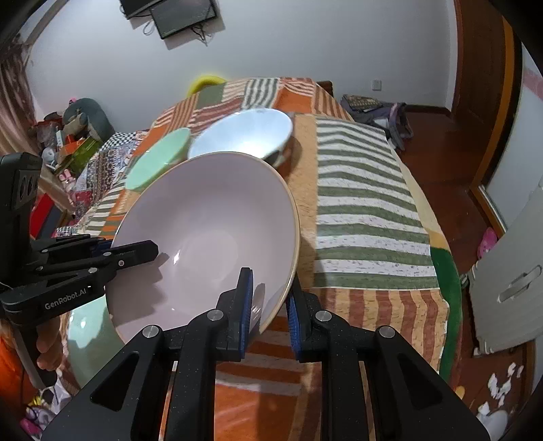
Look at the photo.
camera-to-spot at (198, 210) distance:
18.5 cm.
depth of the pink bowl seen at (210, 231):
18.3 cm.
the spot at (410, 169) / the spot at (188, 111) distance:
120.4 cm.
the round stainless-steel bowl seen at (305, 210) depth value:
Not in frame.
